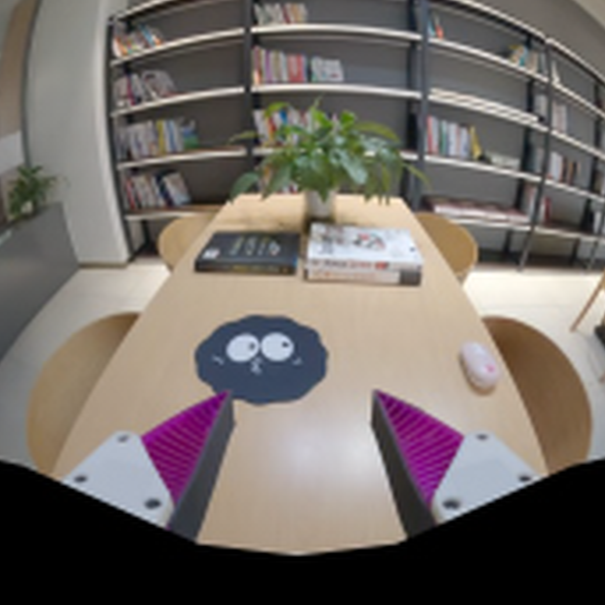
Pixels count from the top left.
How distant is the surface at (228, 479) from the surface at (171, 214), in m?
2.12
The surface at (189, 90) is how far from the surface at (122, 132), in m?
0.62
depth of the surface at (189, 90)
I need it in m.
1.79
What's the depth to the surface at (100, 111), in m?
1.55
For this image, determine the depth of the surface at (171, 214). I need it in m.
2.06
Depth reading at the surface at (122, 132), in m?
1.81
